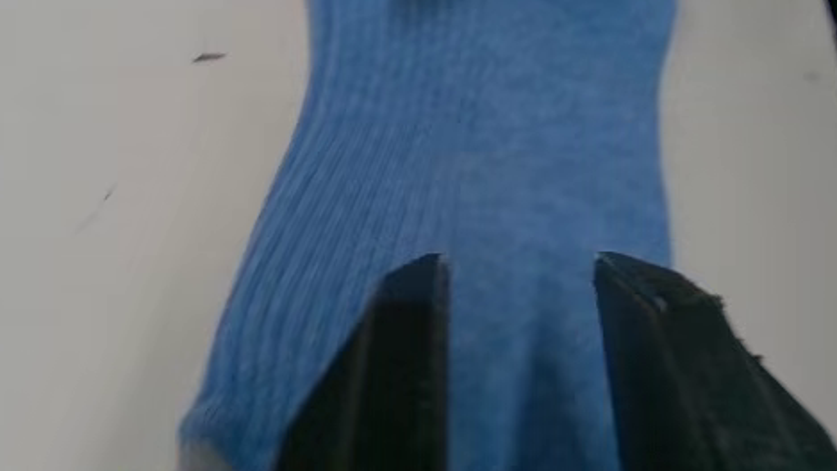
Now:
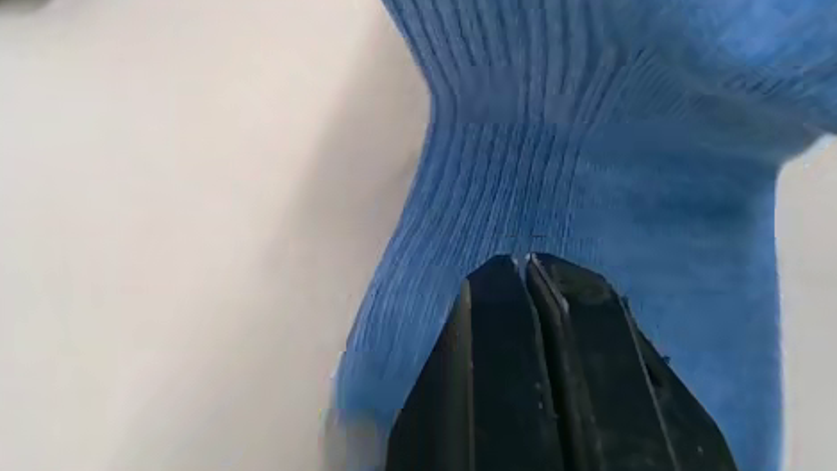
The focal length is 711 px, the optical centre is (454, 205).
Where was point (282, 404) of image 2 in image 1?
[42, 214]
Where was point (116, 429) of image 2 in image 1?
out of view
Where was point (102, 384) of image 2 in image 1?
out of view
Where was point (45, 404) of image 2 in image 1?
out of view
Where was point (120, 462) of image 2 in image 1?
out of view
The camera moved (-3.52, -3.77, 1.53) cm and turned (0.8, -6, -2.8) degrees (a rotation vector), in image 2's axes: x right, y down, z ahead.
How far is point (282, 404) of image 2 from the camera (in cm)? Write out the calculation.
Same point in image 1: (42, 214)
Lens distortion: small
Corrected for the turn = (42, 214) rotated by (-0.8, 6, 2.8) degrees = (136, 206)
Parallax in y = 206 - 404 = -198 px
Pixels from centre = 206 - 205 = 1 px
Depth = (focal length × move down - pixels from centre × move ahead) / parallax = (711 × (-3.77) - 1 × 1.53) / (-198) = (-2680.47 - 1.53) / (-198) = -2682 / (-198) = 13.5 cm
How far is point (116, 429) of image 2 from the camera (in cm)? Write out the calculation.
Same point in image 1: out of view, so can't triangulate
Depth by eye ≈ 13.1 cm
